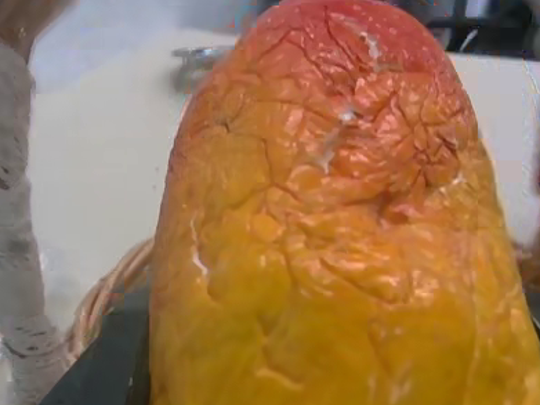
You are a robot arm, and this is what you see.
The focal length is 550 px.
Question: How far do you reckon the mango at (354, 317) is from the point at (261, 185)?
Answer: 1.9 centimeters.

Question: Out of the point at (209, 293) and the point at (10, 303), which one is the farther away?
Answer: The point at (10, 303).

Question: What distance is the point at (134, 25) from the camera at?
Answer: 86.2 centimeters.

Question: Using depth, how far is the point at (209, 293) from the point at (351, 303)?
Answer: 1.6 centimeters.

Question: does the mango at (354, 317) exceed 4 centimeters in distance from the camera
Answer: Yes.

